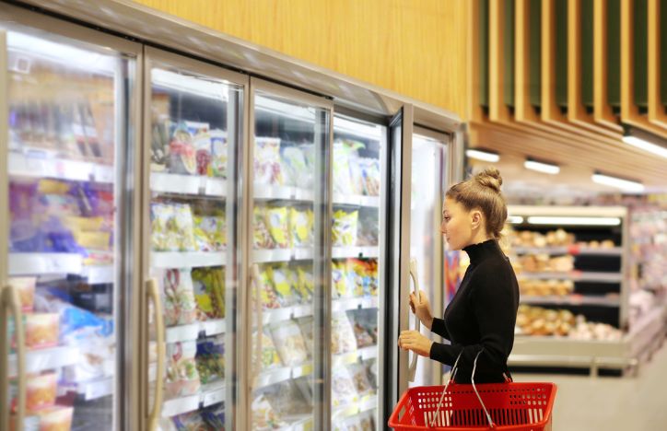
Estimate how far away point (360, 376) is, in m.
3.986
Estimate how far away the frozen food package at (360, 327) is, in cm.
400.8
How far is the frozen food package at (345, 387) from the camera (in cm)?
388.3
